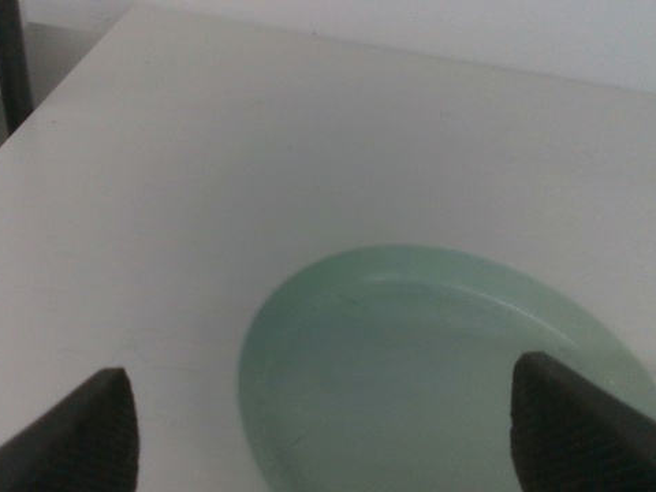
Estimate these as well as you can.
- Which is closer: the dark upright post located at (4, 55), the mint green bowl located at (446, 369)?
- the mint green bowl
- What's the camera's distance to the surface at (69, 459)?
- approximately 0.087 m
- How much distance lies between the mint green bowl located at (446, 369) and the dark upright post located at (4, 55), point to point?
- approximately 0.306 m
